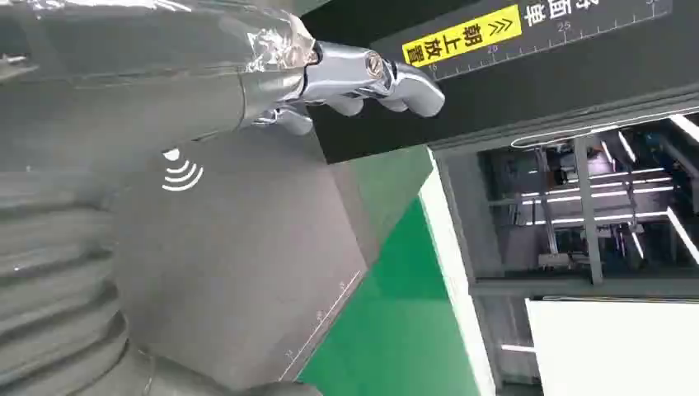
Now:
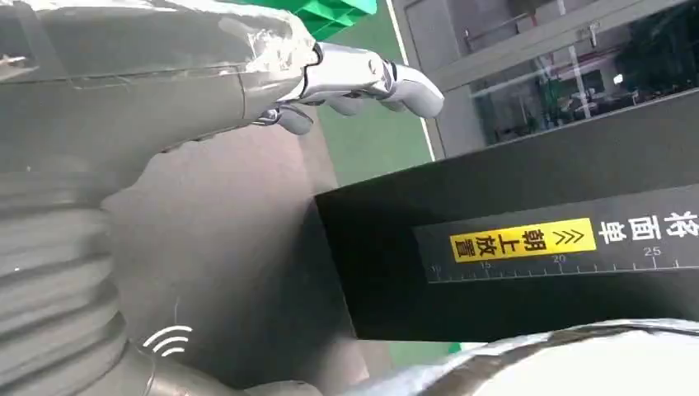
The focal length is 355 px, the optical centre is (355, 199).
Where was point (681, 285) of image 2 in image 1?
[582, 53]
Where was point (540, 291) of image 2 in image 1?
[477, 83]
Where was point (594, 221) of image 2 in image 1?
[521, 6]
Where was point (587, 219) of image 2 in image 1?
[515, 6]
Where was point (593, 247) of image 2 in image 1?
[520, 32]
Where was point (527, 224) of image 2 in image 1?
[467, 20]
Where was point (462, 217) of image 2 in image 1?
[412, 24]
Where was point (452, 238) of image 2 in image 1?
[404, 47]
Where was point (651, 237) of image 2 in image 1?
[564, 13]
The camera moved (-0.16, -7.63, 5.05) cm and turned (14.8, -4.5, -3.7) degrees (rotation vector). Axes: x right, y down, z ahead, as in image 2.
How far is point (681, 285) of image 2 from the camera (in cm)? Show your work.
In image 1: (582, 53)
Lens distortion: small
Corrected for the turn = (582, 53) rotated by (-14.8, 4.5, 3.7) degrees = (613, 162)
Disparity in y = 162 - 285 = -123 px
Pixels from centre = 162 - 199 = -37 px
Depth = (focal length * move down - pixels from centre * move ahead) / disparity = (355 * (-7.63) - (-37) * 5.05) / (-123) = (-2708.65 - (-186.85)) / (-123) = -2521.8 / (-123) = 20.5 cm
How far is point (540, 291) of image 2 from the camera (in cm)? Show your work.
In image 1: (477, 83)
Lens distortion: small
Corrected for the turn = (477, 83) rotated by (-14.8, 4.5, 3.7) degrees = (507, 185)
Disparity in y = 185 - 291 = -106 px
Pixels from centre = 185 - 199 = -14 px
Depth = (focal length * move down - pixels from centre * move ahead) / disparity = (355 * (-7.63) - (-14) * 5.05) / (-106) = (-2708.65 - (-70.7)) / (-106) = -2637.95 / (-106) = 24.9 cm
